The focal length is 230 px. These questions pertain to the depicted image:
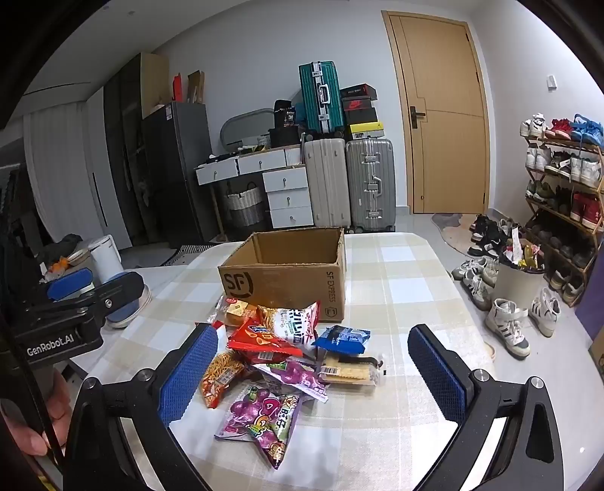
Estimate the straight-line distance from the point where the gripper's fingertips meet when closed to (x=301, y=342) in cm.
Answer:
18.4

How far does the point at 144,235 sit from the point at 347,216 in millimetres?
2345

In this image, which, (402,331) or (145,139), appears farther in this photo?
(145,139)

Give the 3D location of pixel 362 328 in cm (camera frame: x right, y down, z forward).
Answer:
(7.7, 10.4, 35.1)

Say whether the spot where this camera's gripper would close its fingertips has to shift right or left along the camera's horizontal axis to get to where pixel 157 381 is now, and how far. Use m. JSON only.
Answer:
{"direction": "left", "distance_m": 0.057}

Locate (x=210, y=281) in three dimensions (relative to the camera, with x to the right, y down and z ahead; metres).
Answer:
(-0.258, 0.049, 0.543)

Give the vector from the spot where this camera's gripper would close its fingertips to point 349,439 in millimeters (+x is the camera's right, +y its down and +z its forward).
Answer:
(38, 159, 69)

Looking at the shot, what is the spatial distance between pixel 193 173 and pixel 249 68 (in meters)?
1.183

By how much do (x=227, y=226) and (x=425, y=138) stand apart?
2054 mm

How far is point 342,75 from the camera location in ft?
5.184

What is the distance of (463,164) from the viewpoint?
1.814m

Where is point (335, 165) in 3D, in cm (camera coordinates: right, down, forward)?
(16.2, -69.7, 158.2)

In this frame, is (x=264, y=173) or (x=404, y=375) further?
(x=264, y=173)

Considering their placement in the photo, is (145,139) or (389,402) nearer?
(389,402)

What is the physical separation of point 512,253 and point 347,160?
49.60 inches

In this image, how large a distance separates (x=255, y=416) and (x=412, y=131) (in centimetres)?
229.3

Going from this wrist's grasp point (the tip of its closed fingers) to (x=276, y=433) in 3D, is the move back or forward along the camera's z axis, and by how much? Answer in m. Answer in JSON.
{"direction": "forward", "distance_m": 0.063}

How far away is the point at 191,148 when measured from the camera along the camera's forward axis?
1744 mm

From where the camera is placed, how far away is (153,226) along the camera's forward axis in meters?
2.153

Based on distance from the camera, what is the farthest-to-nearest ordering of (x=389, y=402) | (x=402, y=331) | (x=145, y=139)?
1. (x=145, y=139)
2. (x=402, y=331)
3. (x=389, y=402)

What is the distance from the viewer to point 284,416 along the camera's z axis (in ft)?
0.678

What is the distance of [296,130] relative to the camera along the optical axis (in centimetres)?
156.6

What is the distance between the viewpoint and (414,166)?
6.305 feet

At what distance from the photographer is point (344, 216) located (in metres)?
1.768

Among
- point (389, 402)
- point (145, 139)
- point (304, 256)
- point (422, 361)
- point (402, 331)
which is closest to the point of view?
point (422, 361)

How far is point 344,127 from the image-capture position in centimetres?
154.0

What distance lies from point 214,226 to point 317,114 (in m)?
1.409
